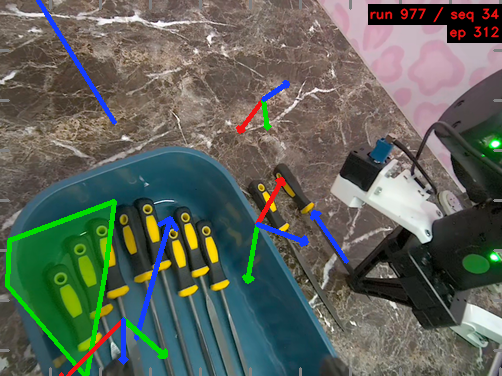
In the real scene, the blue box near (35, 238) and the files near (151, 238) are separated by 8.5 cm, point to point.
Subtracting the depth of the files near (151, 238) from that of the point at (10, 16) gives 5.0 cm.
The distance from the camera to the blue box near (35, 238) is 18.0 cm.
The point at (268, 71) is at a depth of 44.1 cm.
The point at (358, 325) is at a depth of 32.0 cm.
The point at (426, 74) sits 60.4 cm from the camera.
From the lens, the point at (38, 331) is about 14.2 cm away.
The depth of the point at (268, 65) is 44.6 cm.
